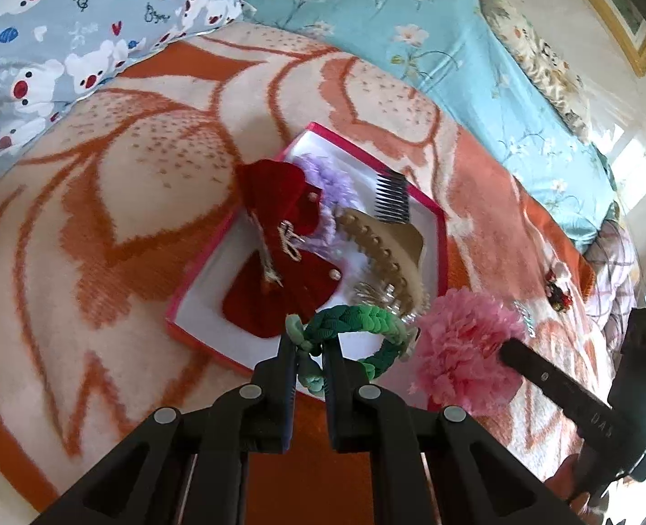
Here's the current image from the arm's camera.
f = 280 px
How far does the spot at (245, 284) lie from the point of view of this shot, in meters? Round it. 0.18
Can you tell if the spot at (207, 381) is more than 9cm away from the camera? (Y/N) Y
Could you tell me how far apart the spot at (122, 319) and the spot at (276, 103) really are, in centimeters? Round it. 34
